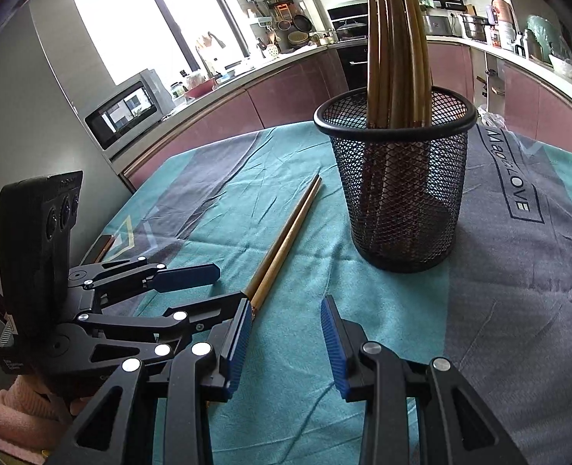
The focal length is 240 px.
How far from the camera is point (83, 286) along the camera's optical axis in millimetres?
117

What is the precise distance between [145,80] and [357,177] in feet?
3.23

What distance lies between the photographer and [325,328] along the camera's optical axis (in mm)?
101

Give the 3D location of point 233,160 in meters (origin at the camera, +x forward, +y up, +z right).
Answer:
(0.344, 0.110, -0.080)

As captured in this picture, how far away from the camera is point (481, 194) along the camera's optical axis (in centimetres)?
14.8

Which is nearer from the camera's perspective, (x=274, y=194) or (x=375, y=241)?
(x=375, y=241)

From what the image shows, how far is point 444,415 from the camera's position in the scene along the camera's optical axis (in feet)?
0.12

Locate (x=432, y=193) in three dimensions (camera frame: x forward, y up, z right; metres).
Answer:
(0.097, 0.020, 0.070)

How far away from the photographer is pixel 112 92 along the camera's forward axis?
591 mm

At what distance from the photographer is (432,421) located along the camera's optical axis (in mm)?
42

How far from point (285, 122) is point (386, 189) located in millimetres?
1338

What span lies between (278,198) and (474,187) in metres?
0.19

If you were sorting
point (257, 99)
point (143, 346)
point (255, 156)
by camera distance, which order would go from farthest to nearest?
point (257, 99) → point (255, 156) → point (143, 346)

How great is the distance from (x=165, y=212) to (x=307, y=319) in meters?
0.28

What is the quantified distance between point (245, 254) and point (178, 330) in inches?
3.98

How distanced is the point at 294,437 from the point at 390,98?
20.0 cm

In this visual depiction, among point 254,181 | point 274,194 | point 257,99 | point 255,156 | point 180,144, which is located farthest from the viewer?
point 257,99

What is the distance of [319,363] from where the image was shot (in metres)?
0.12

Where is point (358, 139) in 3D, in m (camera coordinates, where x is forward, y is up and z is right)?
(0.087, 0.038, 0.029)

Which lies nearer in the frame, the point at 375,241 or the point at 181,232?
the point at 375,241

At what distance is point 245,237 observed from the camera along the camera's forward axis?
0.701ft

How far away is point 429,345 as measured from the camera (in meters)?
0.10

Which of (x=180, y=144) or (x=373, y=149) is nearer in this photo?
(x=373, y=149)
